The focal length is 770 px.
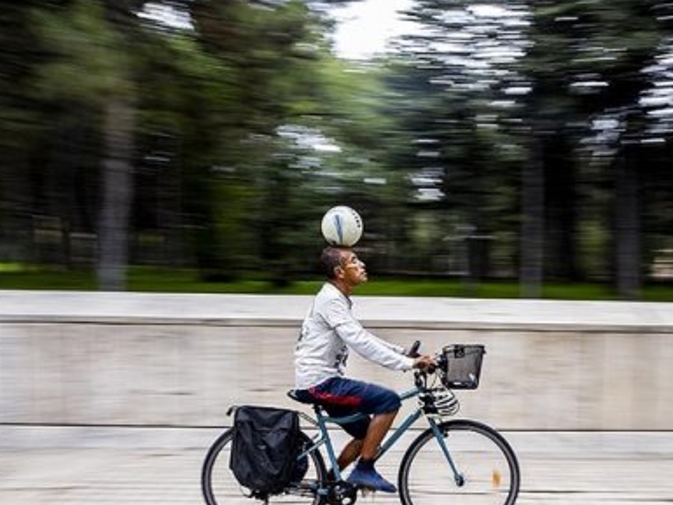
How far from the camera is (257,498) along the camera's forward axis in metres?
4.32

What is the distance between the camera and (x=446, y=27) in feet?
68.0

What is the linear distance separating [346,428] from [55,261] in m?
30.0

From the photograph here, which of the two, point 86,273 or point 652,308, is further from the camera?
point 86,273

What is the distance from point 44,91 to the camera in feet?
39.7

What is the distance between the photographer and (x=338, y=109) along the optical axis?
22.2 meters

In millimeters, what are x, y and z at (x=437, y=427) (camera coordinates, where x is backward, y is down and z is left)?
(-4426, 1012, -589)

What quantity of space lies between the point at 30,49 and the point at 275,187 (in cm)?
1149

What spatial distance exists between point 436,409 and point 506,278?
2660 cm

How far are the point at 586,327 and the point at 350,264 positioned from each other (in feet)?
10.6

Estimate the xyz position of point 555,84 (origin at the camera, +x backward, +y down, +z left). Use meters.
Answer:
(-19.33, -4.29, -5.59)

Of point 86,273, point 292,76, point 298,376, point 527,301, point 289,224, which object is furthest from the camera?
point 86,273

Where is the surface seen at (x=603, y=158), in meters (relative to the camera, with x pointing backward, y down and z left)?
(-22.54, -2.82, -7.99)

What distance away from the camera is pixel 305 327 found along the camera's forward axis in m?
4.36

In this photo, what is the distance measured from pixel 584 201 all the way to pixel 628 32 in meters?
9.55

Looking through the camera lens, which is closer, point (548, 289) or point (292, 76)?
point (292, 76)

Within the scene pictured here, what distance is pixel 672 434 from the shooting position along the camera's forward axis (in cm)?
658

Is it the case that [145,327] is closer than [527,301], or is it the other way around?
[145,327]

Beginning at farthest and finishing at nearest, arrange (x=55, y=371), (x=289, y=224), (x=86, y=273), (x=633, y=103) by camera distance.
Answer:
1. (x=86, y=273)
2. (x=289, y=224)
3. (x=633, y=103)
4. (x=55, y=371)

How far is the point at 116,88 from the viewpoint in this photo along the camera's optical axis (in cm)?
1181

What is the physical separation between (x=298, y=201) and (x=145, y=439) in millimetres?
17803

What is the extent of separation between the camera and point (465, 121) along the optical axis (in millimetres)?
21536

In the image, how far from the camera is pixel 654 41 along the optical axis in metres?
17.0
